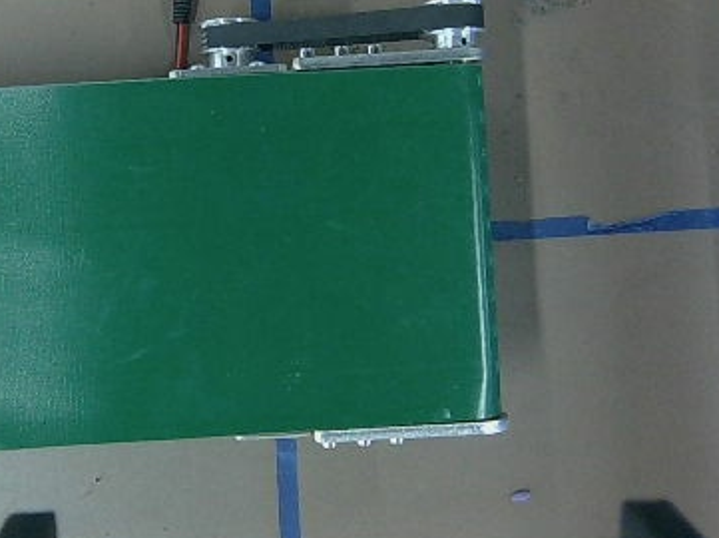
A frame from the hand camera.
> If you measured from the camera, would the surface at (544,184) or the surface at (311,431) be closer?
surface at (311,431)
> What's the depth to the surface at (496,459) (mm)? Just the number.
473
> Which is farther out, the surface at (618,365) or the surface at (130,202)?
surface at (618,365)
> Based on this photo, what's the distance between the surface at (496,459) and the surface at (536,313) (mm)? Just the number.
74
> Measure the surface at (544,184) to the surface at (570,459), straight line. I need it in mm. Just the number.
136
> What's the depth to the surface at (536,313) (mm)? Just the number.
467
> Quick one: depth of the surface at (570,459) (mm)? Just the number.
477
> What's the length of the vector from the surface at (130,202) to the surface at (311,431) (mm)? Just the number.
121
